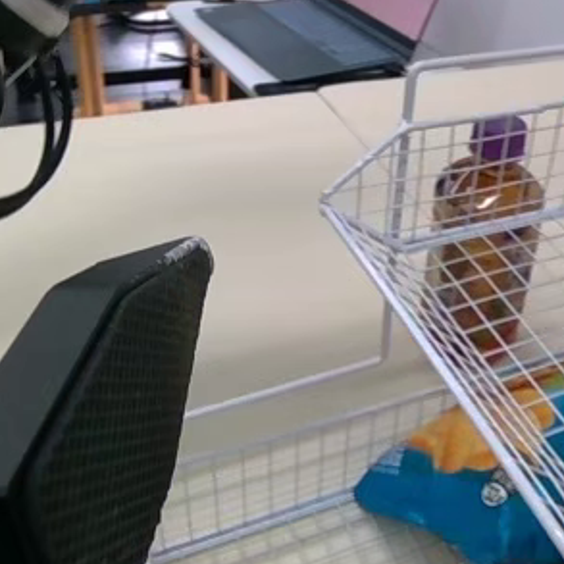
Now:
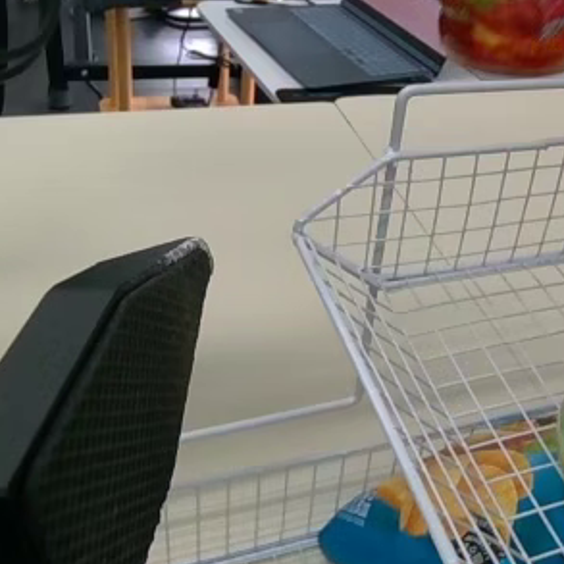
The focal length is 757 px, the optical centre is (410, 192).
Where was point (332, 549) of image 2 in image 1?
[368, 500]
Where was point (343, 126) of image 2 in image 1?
[328, 114]
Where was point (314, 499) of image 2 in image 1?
[348, 457]
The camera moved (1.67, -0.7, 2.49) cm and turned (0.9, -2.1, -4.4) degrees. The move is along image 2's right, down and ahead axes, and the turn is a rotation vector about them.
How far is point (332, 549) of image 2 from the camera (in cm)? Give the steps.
Same point in image 1: (368, 500)
Lens distortion: small
With the camera's turn undone = (368, 500) rotated by (-0.9, 2.1, 4.4) degrees = (372, 510)
Disparity in x = 372 − 332 = 40 px
Pixels from centre = 372 − 410 = -38 px
Depth = (focal length × move right − pixels from centre × move ahead) ÷ disparity = (757 × 1.67 − (-38) × 2.49) ÷ 40 = (1264.19 − (-94.62)) ÷ 40 = 1358.81 ÷ 40 = 34.0 cm
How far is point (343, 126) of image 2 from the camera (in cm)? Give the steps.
Same point in image 1: (328, 114)
Lens distortion: small
With the camera's turn undone = (328, 114) rotated by (-0.9, 2.1, 4.4) degrees = (362, 121)
Disparity in x = 362 − 343 = 19 px
Pixels from centre = 362 − 410 = -48 px
Depth = (focal length × move right − pixels from centre × move ahead) ÷ disparity = (757 × 1.67 − (-48) × 2.49) ÷ 19 = (1264.19 − (-119.52)) ÷ 19 = 1383.71 ÷ 19 = 72.8 cm
